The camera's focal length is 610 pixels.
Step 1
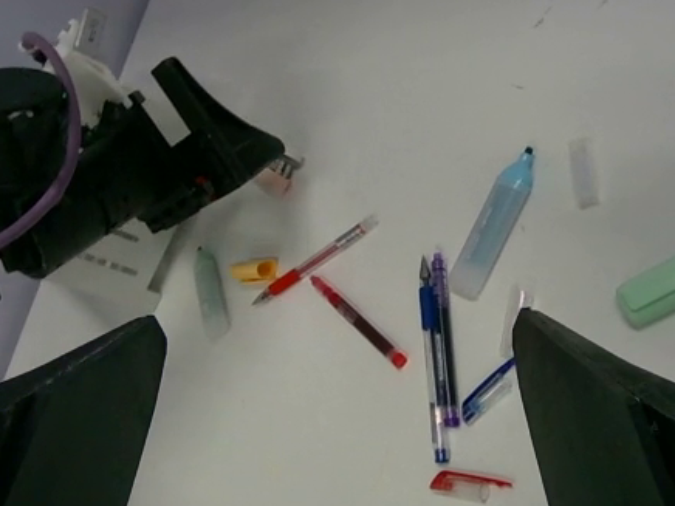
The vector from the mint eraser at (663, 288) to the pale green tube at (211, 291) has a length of thirty-eight centimetres.
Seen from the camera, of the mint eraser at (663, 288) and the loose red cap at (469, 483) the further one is the loose red cap.
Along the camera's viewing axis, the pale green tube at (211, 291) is fifty-six centimetres out.
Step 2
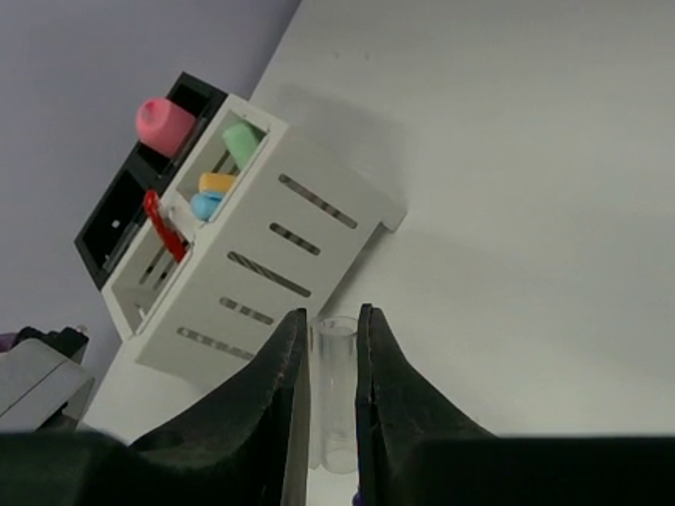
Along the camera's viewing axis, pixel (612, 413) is thirty-one centimetres out.
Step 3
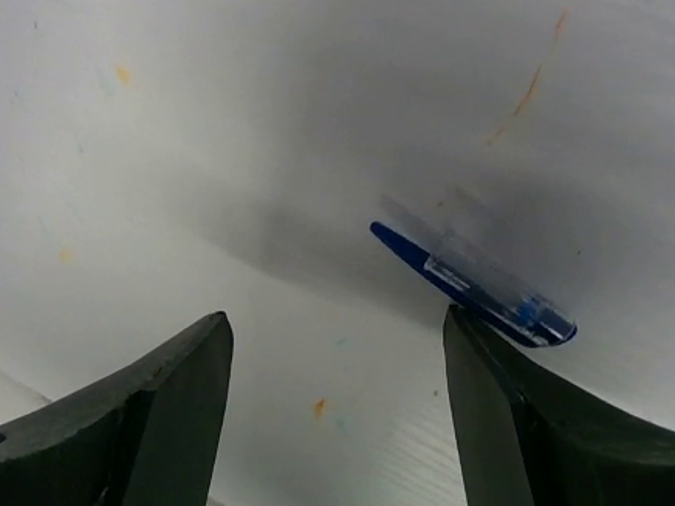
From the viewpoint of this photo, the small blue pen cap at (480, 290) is fourteen centimetres away.
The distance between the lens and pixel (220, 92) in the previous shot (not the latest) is forty-nine centimetres.
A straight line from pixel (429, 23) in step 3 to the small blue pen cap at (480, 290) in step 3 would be six centimetres long.
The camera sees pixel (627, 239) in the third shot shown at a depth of twelve centimetres.
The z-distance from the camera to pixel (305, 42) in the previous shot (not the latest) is seventy-one centimetres.
